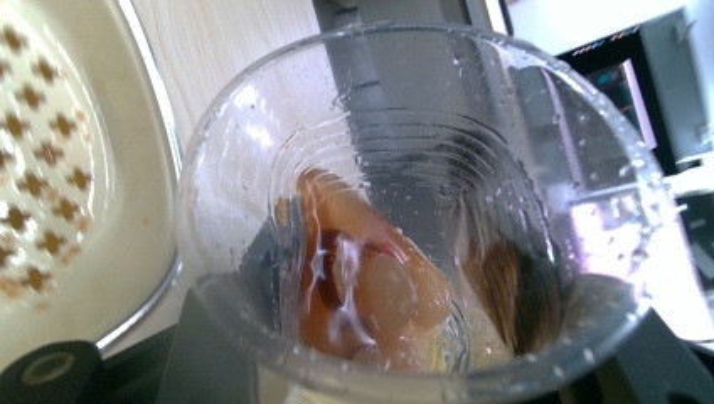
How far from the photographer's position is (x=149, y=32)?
0.912 ft

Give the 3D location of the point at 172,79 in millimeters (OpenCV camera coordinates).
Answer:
(-144, -96, 286)

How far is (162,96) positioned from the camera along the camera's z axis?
0.274 metres

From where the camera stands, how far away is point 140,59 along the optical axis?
0.265 m

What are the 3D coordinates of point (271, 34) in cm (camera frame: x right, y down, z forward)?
(-9.2, -18.3, 40.0)

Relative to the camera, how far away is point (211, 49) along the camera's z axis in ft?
1.068

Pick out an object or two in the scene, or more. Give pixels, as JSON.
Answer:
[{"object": "clear plastic cup", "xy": [421, 219]}]

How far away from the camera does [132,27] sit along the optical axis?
0.878 ft

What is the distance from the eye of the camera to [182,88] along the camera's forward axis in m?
0.292

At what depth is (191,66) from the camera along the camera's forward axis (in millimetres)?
304

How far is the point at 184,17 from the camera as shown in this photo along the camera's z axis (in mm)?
308
